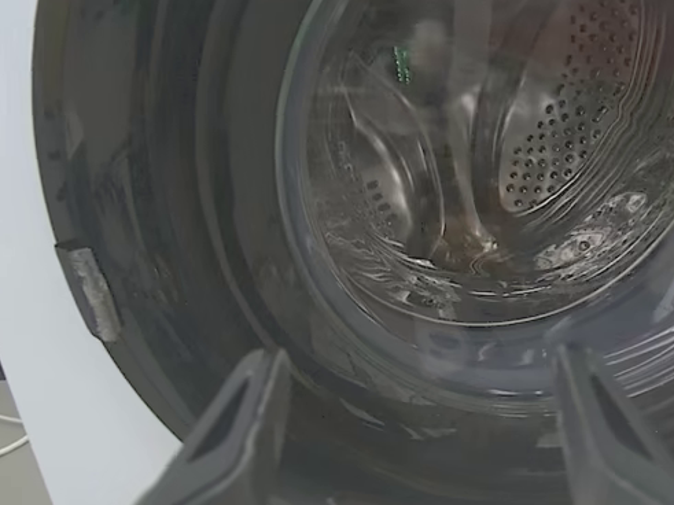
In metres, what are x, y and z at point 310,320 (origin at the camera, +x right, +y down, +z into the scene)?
(-0.014, 0.038, 0.381)

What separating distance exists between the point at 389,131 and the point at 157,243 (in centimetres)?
14.2

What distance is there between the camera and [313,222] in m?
0.377

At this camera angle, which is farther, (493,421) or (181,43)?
(493,421)

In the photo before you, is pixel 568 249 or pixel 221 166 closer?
pixel 221 166

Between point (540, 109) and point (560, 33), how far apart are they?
1.72 inches

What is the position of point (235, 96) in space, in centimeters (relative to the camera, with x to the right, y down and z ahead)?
(-4.5, -7.0, 32.7)

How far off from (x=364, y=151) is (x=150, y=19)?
134mm

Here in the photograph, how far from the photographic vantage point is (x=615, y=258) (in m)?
0.438

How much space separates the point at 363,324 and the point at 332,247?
5.0cm

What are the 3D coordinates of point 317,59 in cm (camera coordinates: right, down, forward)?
(-0.8, -9.2, 34.1)

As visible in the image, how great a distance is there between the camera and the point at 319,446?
15.35 inches

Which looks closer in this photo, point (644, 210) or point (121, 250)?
point (121, 250)

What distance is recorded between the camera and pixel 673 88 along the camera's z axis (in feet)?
1.264

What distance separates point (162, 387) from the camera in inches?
14.30

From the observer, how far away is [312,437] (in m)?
0.387

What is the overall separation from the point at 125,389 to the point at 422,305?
18.1 cm

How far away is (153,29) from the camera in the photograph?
0.302m

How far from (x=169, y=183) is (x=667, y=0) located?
0.909 feet

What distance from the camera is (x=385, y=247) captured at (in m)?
0.415

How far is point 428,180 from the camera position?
0.409m
